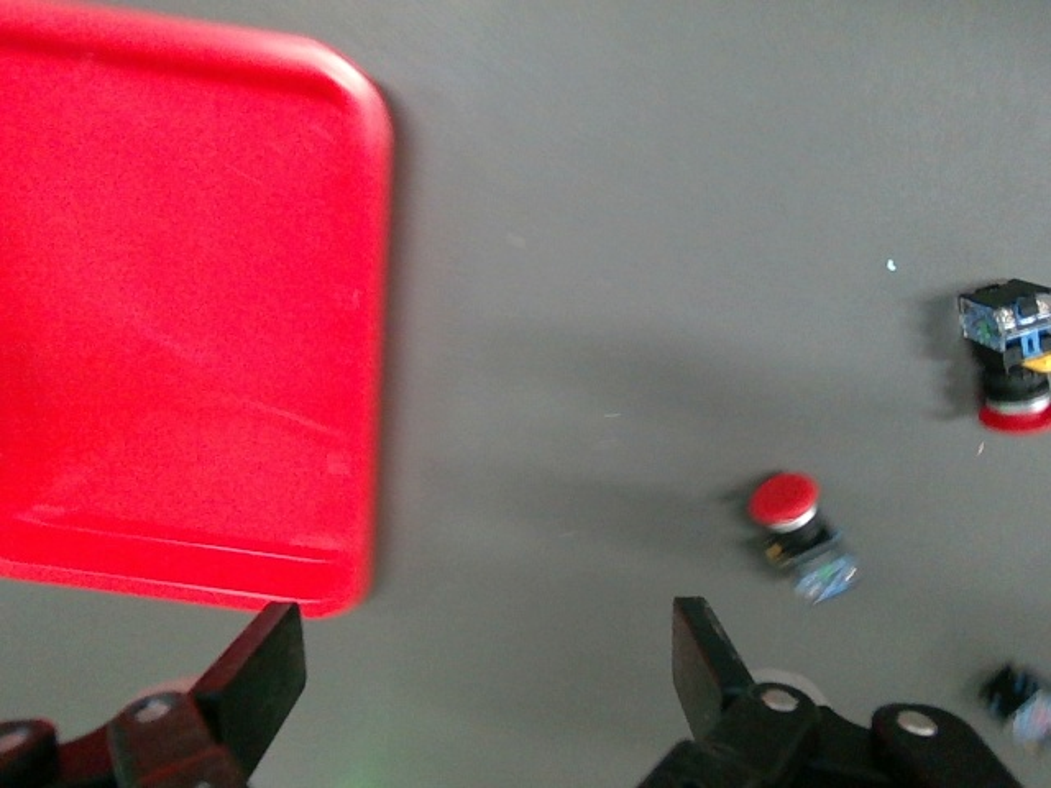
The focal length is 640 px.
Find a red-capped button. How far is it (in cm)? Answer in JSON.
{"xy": [785, 496], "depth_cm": 38.9}
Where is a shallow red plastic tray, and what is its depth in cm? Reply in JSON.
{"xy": [194, 168], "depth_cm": 34.8}
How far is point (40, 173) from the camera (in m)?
0.352
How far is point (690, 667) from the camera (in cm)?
13.3
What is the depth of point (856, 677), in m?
0.449
